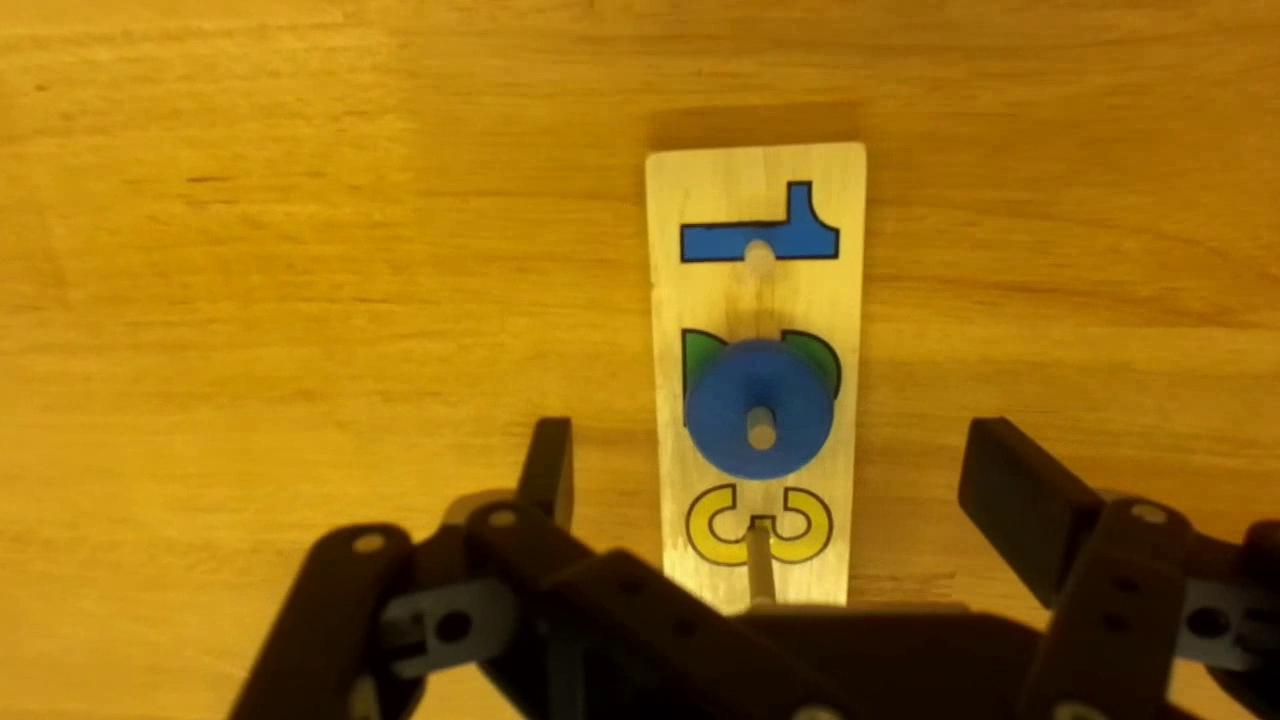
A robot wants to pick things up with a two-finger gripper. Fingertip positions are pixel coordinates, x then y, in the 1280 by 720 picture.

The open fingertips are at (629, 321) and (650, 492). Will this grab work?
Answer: No

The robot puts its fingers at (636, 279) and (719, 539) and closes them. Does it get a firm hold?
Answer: No

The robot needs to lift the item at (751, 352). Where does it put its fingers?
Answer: [[646, 414], [875, 393]]

